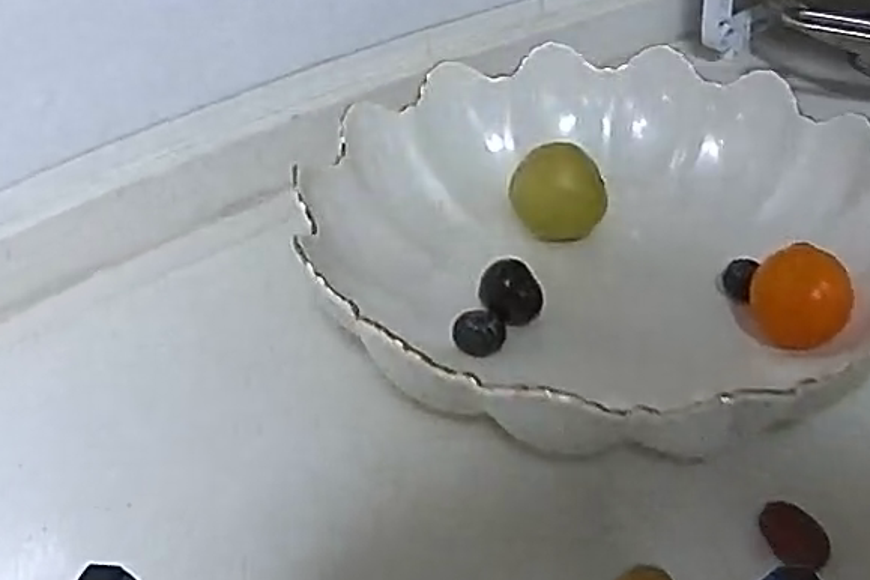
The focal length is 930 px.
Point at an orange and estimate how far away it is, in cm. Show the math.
Pixel: (803, 296)
Endpoints: (778, 251), (824, 343)
Span in pixels = √((824 − 778)² + (343 − 251)²) = 103 px
Real span ≈ 4.3 cm
Depth = focal length × real span ÷ span in pixels = 930 × 4.3 ÷ 103 = 38.8 cm
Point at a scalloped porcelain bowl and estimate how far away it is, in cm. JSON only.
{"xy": [636, 350], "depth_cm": 39.2}
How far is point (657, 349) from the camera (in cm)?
39.1
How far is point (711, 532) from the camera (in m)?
0.324
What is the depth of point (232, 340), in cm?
42.8
